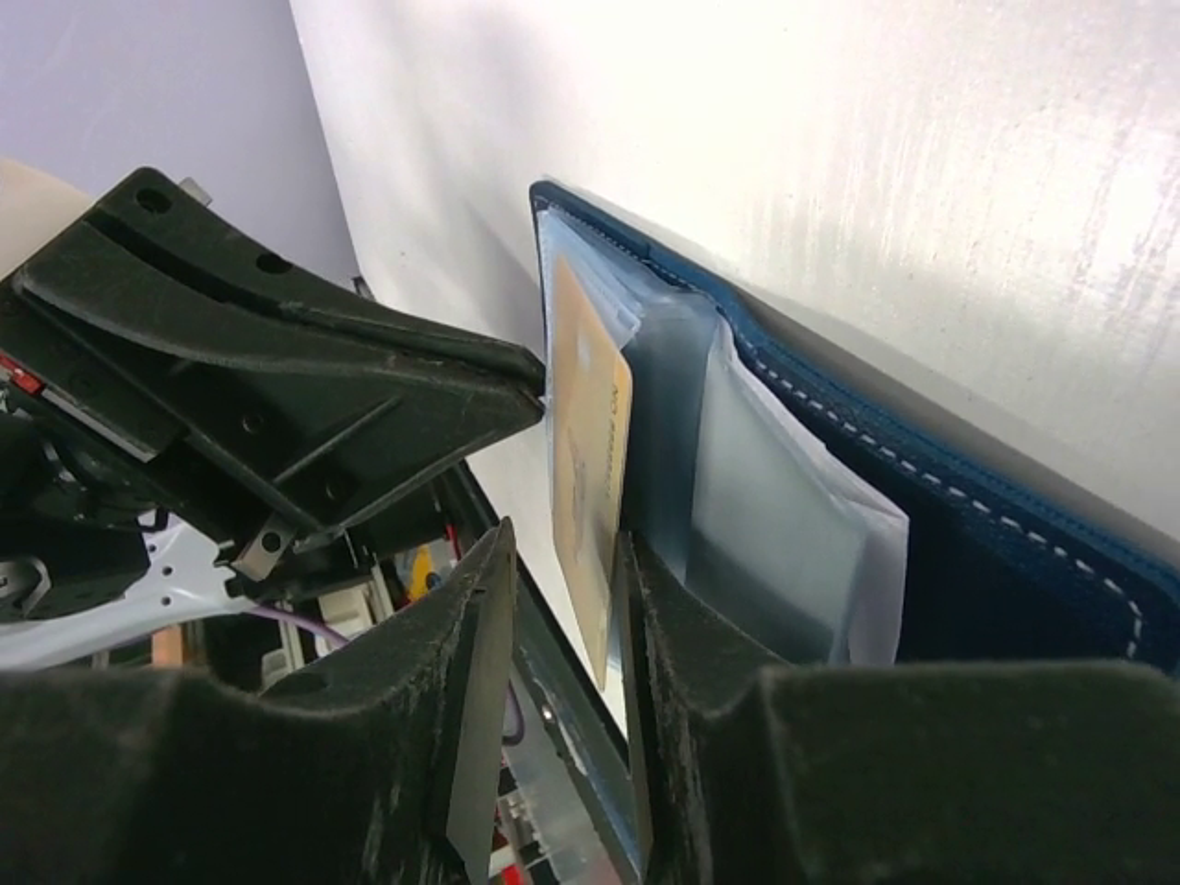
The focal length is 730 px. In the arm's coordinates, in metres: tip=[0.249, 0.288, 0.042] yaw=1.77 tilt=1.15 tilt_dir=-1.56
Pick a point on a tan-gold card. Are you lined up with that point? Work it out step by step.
Tan-gold card: at (592, 373)
Spot straight below the gripper: (597, 531)
Error right in the image ≈ -0.009 m
Error up in the image ≈ 0.032 m
Image right, in the arm's axes = (cos(yaw), sin(yaw)) = (cos(1.77), sin(1.77)) = (-0.198, 0.980)
Image up, in the arm's axes = (-sin(yaw), cos(yaw)) = (-0.980, -0.198)
Move = error right · image right + error up · image up = -0.009 · (-0.198, 0.980) + 0.032 · (-0.980, -0.198) = (-0.030, -0.015) m
Goal = tip + move = (0.249, 0.288) + (-0.030, -0.015) = (0.219, 0.273) m
Distance to move = √((-0.030)² + (-0.015)²) = 0.034 m
Lined up (within 0.02 m)? 0.034 ≥ 0.02, so no
